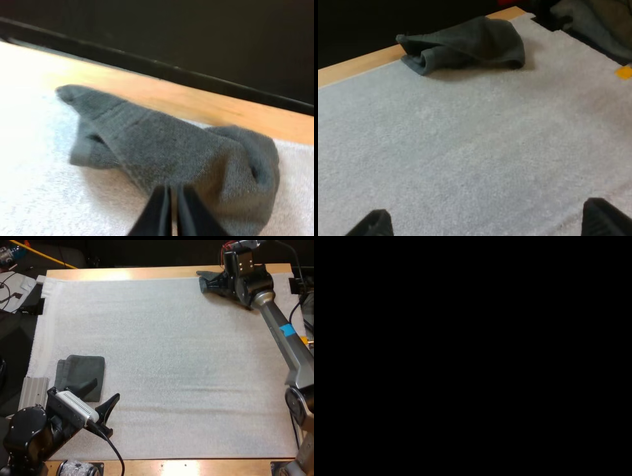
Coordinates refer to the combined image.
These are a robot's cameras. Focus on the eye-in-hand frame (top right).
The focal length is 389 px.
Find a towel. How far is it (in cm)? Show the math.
Position in the image: (467, 44)
Endpoints: (404, 50), (521, 40)
Size in the image = √((521 - 404)² + (50 - 40)²) = 117 px
Actual size ≈ 22.6 cm
Depth = focal length · actual size / size in the image = 389 · 22.6 / 117 = 75.1 cm
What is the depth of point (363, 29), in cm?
77.4
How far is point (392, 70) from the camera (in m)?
0.701
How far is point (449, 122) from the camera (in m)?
0.612
